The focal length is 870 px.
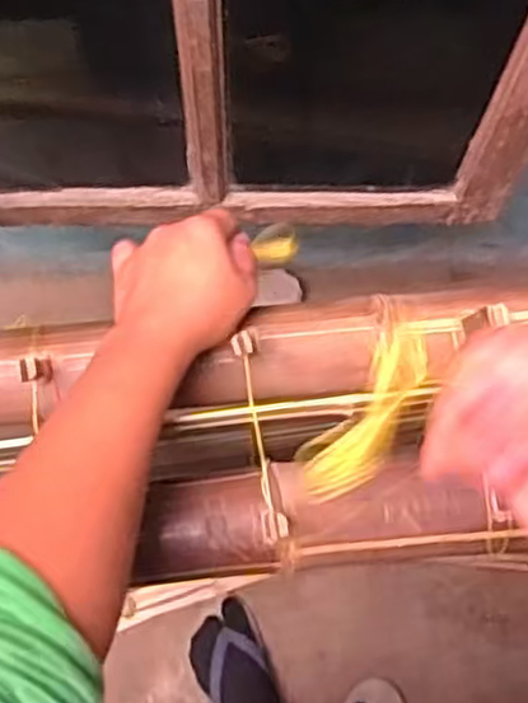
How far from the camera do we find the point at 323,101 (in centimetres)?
110.8

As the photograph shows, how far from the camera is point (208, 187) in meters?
0.806

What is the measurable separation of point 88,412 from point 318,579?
3.283 feet

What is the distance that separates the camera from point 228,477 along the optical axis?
2.025 feet

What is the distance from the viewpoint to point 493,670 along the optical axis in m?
1.378

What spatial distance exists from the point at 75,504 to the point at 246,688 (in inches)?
39.44

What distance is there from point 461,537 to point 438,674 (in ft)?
2.943

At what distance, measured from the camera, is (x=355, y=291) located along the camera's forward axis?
5.039 ft

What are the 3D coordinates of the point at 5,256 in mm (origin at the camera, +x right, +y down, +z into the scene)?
(-432, -162, 1446)

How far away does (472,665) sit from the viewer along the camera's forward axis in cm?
138.4

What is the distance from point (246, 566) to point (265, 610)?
0.858 meters

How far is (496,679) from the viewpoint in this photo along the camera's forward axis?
1.371 m

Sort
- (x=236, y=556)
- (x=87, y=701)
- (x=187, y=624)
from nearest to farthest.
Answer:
(x=87, y=701) → (x=236, y=556) → (x=187, y=624)

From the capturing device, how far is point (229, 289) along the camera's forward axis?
57.2 centimetres

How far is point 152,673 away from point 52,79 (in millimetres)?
895

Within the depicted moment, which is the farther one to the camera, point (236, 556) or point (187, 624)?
point (187, 624)

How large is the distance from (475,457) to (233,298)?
233 millimetres

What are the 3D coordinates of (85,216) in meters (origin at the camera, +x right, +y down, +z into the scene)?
(-0.178, -0.136, 0.860)

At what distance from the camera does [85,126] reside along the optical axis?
3.267 ft

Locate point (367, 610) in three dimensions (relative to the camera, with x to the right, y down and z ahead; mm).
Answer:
(160, 401, 1407)

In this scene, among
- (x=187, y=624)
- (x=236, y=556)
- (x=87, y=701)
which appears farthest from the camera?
(x=187, y=624)
